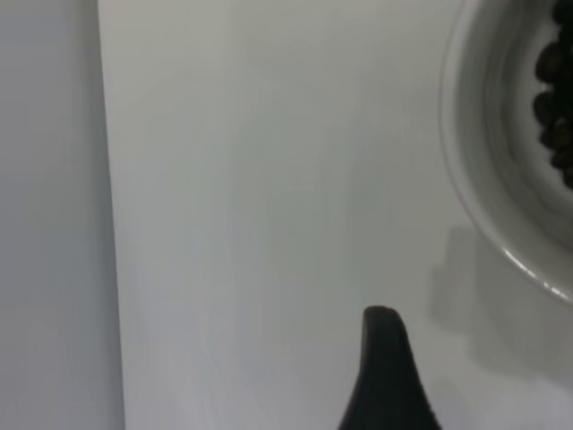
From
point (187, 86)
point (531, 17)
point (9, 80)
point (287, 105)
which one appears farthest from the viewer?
point (9, 80)

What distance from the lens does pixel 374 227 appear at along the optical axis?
22.1 centimetres

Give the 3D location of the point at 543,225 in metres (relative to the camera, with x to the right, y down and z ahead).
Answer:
(0.083, 0.001, 0.184)

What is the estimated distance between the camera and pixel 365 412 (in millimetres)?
85

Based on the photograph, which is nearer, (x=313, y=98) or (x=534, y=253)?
(x=534, y=253)

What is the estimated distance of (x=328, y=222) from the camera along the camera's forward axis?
23.3 cm

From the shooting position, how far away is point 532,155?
0.181 metres

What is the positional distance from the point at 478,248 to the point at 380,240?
3.8cm

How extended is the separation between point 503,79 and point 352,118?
0.186 feet

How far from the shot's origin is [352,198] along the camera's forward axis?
224mm

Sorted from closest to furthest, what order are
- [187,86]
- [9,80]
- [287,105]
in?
[287,105] → [187,86] → [9,80]

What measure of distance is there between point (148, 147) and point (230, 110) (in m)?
0.060

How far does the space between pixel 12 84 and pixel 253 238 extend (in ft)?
0.583

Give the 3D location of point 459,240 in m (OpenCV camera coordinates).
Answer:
(0.062, 0.007, 0.203)

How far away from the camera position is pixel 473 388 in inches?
8.29

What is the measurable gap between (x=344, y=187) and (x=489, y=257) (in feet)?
0.204

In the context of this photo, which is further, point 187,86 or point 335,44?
point 187,86

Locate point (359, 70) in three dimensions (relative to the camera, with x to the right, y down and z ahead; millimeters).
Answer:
(26, -58, 210)

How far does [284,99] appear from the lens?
0.231 m

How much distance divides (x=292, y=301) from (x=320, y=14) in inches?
4.91

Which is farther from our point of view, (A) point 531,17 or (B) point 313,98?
(B) point 313,98

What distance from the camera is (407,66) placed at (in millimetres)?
200

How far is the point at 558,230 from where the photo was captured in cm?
18.2
